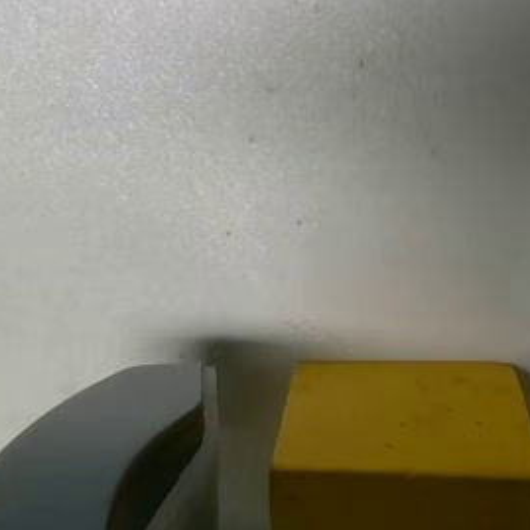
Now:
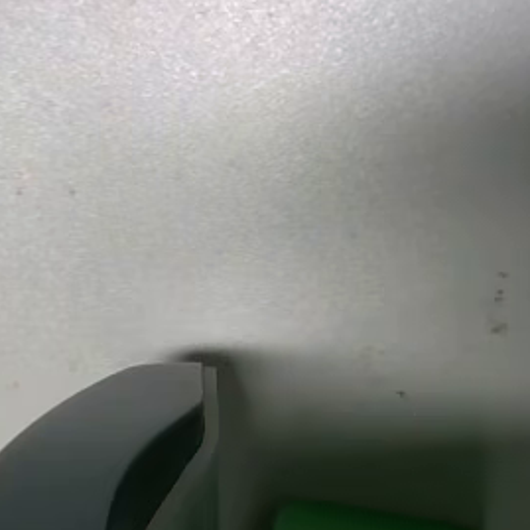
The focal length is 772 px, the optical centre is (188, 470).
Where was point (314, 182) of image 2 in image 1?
[23, 250]
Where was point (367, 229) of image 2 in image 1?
[64, 300]
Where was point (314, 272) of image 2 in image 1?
[19, 321]
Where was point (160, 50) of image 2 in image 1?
out of view
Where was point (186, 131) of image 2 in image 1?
out of view
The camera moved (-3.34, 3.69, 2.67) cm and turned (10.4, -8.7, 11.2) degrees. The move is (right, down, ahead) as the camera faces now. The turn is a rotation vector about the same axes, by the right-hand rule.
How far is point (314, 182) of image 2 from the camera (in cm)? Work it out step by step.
In image 1: (23, 250)
Lens distortion: small
With the camera's turn undone = (23, 250) rotated by (-10.4, 8.7, -11.2) degrees = (121, 421)
Shift in y = 421 - 182 = 239 px
Pixels from centre = 421 - 470 = -49 px
Depth = (focal length * move down - pixels from centre * move ahead) / shift = (772 * 3.69 - (-49) * 2.67) / 239 = (2848.68 - (-130.83)) / 239 = 2979.51 / 239 = 12.5 cm
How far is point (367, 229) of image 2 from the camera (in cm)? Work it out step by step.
In image 1: (64, 300)
Lens distortion: small
With the camera's turn undone = (64, 300) rotated by (-10.4, 8.7, -11.2) degrees = (167, 459)
Shift in y = 459 - 229 = 230 px
Pixels from centre = 459 - 470 = -11 px
Depth = (focal length * move down - pixels from centre * move ahead) / shift = (772 * 3.69 - (-11) * 2.67) / 230 = (2848.68 - (-29.37)) / 230 = 2878.05 / 230 = 12.5 cm
